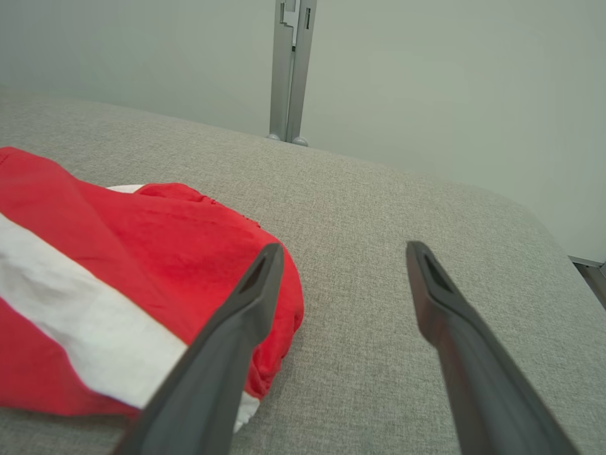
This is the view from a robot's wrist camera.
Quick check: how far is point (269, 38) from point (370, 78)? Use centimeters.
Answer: 20.4 centimeters
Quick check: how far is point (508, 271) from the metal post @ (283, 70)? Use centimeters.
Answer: 54.2 centimeters
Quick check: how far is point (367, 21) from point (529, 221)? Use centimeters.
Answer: 43.9 centimeters
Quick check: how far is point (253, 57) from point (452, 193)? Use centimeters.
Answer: 46.5 centimeters
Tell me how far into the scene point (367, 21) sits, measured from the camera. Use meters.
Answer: 0.544 meters
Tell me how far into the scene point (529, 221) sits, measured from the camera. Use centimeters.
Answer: 37.2 centimeters
